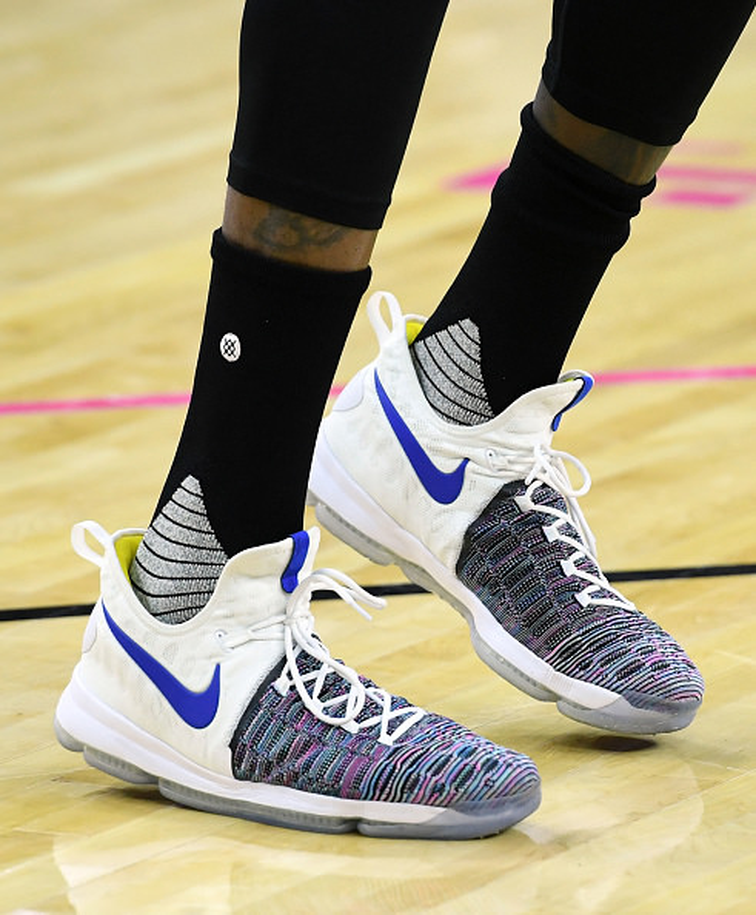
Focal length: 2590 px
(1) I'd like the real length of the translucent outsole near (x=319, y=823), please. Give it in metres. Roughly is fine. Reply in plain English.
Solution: Roughly 0.3 metres.
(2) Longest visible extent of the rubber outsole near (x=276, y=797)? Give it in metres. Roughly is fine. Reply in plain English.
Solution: Around 0.3 metres, longest side.
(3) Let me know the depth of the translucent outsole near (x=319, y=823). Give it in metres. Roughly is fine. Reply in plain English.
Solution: 1.6 metres, roughly.
